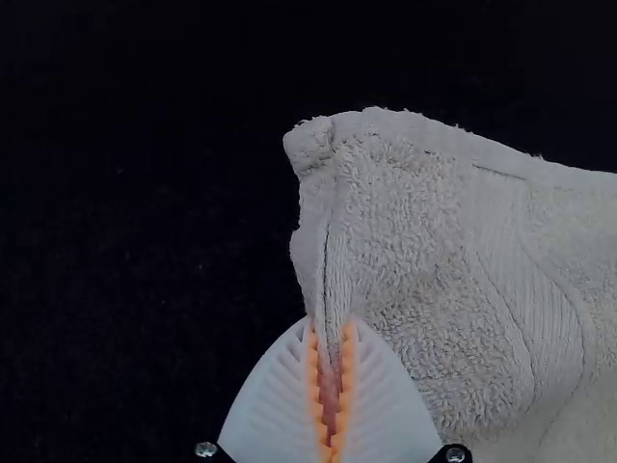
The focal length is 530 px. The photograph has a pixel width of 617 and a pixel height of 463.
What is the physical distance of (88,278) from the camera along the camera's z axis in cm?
18.1

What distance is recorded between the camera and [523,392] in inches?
5.65

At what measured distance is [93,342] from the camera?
169mm

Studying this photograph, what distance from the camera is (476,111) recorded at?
25.8cm

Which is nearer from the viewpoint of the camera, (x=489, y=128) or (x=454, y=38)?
(x=489, y=128)

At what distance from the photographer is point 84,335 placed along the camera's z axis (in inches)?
6.69

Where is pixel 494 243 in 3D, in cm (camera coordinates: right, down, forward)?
(5.0, 0.1, 16.2)

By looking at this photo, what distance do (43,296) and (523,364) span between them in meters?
0.171

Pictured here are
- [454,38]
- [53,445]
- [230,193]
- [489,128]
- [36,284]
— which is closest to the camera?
[53,445]

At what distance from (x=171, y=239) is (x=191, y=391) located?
6.0 cm

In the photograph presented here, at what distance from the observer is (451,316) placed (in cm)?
15.1

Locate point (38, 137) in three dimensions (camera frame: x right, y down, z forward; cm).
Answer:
(-14.1, -4.9, 20.8)

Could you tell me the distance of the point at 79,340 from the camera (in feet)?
0.553

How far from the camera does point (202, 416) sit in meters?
0.164

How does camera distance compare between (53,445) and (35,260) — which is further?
(35,260)

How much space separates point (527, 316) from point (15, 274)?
189 mm

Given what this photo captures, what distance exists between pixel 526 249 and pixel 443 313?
3.7cm

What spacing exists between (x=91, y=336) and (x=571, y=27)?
36.6 cm

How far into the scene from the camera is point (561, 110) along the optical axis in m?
0.274

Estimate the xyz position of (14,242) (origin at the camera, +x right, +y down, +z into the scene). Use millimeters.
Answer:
(-133, 1, 181)

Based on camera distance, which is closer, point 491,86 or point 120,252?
point 120,252

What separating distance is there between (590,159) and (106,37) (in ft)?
0.904

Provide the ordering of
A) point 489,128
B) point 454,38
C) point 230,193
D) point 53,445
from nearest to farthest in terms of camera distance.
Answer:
point 53,445 < point 230,193 < point 489,128 < point 454,38
